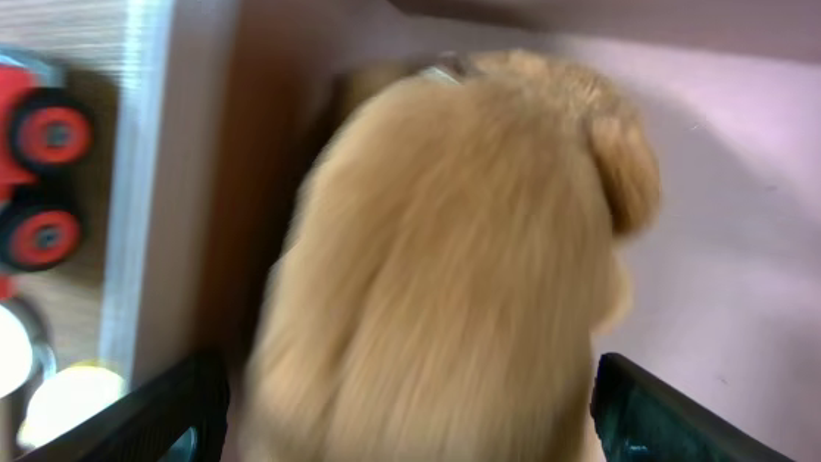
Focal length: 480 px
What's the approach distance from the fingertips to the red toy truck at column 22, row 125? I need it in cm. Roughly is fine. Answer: About 9cm.
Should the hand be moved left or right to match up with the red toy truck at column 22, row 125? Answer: Going by the photo, left.
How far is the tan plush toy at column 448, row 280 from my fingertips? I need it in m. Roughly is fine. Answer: Around 0.03m to the tan plush toy at column 448, row 280.
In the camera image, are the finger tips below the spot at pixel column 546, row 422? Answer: No.
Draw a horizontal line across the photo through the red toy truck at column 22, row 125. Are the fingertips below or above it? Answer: In the photo, the fingertips are below the red toy truck at column 22, row 125.
